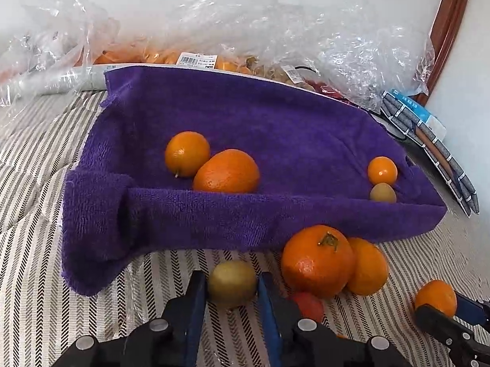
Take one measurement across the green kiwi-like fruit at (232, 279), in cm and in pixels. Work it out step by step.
Actual size ≈ 2.5 cm
Opposite edges: (232, 259), (232, 309)
Size in pixels = 309 - 259 = 50 px
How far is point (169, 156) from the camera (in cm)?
15.5
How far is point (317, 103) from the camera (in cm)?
29.6
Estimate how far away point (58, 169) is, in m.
0.15
